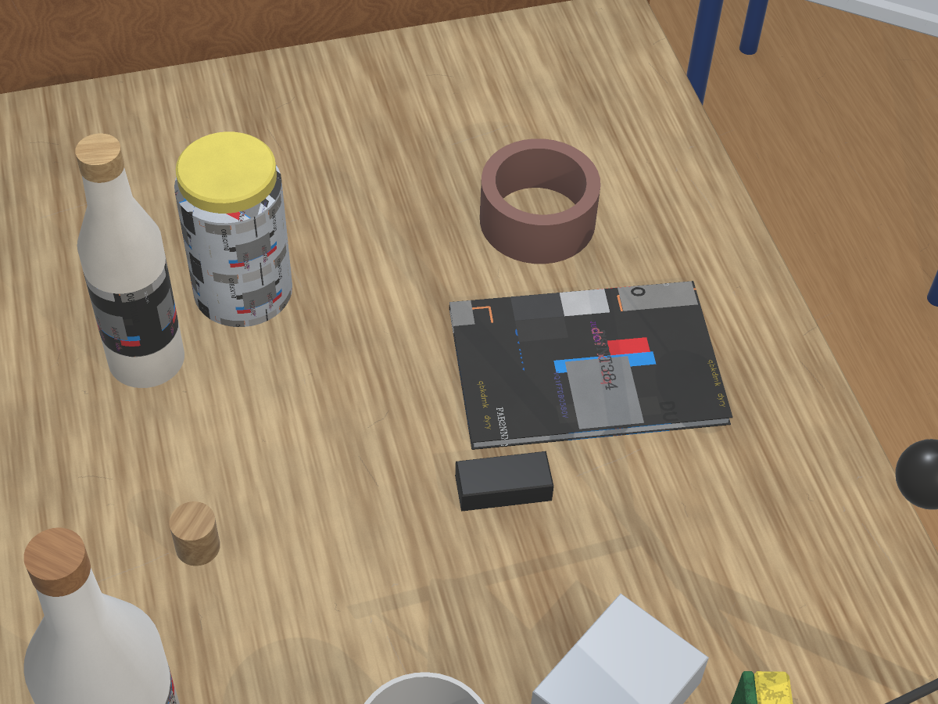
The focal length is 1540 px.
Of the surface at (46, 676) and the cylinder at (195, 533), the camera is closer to the surface at (46, 676).
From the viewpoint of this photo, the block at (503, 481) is 1130 millimetres away.
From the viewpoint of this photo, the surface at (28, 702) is 1040 millimetres away.
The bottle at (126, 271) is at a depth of 1093 millimetres.
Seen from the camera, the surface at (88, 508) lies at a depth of 1134 millimetres.
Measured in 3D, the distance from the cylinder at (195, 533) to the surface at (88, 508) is 103 millimetres.
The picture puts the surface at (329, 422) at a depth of 1186 millimetres.
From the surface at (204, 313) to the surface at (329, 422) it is 145 millimetres.
